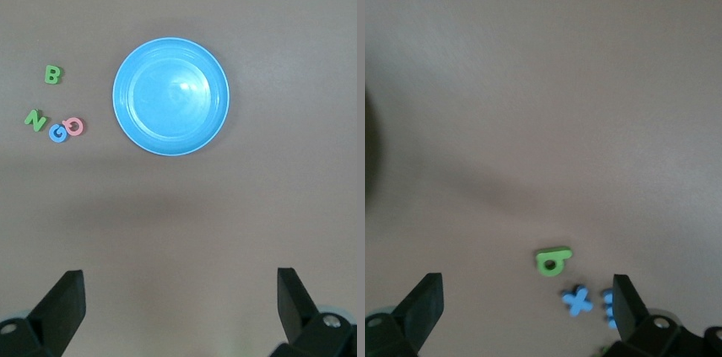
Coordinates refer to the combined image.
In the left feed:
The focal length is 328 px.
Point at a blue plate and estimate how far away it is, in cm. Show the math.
Position in the image: (171, 96)
Endpoints: (171, 37), (171, 155)
Size in the image = 155 - 37 = 118 px
True size ~ 19.8 cm
Depth = focal length * true size / size in the image = 328 * 19.8 / 118 = 55.0 cm
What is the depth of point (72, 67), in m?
0.572
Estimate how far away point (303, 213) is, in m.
0.600
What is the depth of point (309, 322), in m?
0.109
